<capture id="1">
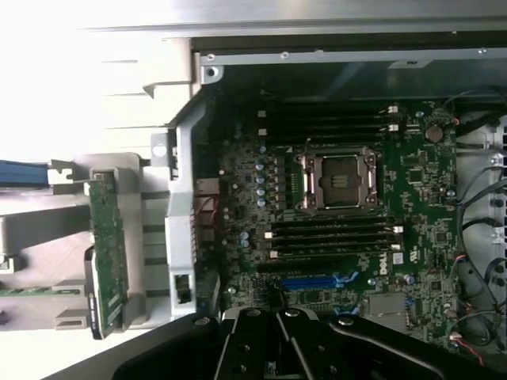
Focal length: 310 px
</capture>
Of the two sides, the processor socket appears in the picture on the right.
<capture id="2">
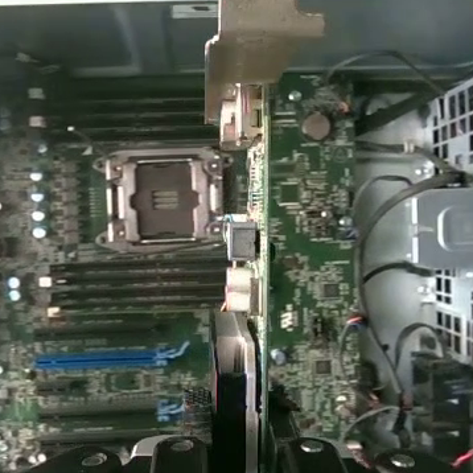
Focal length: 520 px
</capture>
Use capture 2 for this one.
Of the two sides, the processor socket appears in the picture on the left.
